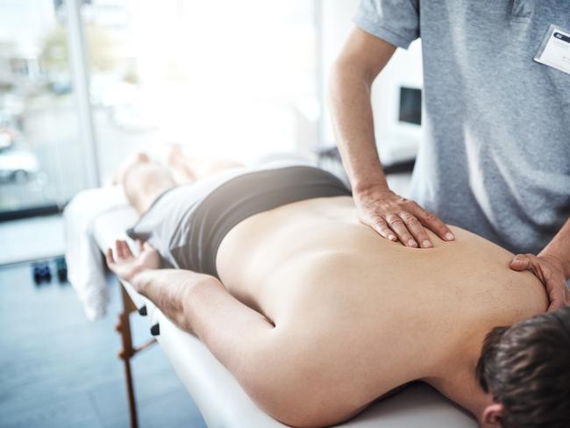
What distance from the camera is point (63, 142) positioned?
4.32 metres

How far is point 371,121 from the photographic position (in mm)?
1376

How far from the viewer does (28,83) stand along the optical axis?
13.4 feet

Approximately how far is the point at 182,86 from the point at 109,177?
99cm

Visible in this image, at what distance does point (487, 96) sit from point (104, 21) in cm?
357

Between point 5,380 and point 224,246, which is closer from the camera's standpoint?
point 224,246

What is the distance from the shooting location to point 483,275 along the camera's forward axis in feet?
3.17

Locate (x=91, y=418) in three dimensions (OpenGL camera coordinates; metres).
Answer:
(-0.76, -0.81, -2.11)

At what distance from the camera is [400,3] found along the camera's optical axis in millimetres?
1304

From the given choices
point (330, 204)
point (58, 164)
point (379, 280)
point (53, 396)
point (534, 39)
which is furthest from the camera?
point (58, 164)

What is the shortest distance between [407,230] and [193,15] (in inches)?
152

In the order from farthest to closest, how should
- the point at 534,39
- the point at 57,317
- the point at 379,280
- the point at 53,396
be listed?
the point at 57,317 > the point at 53,396 > the point at 534,39 > the point at 379,280

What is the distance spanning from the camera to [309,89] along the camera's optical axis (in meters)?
5.18

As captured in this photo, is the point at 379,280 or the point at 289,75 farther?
the point at 289,75

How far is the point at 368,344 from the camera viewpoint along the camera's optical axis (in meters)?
0.85

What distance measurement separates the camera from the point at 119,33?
165 inches

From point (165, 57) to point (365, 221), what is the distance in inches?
146

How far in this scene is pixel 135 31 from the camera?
14.0 feet

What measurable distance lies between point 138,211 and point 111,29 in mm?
2661

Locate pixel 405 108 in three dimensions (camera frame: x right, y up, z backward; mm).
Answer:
(941, 824, -4184)

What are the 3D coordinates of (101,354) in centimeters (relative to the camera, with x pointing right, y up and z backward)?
(-88, -68, -258)

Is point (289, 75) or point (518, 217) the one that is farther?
point (289, 75)

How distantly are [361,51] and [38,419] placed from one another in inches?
72.9
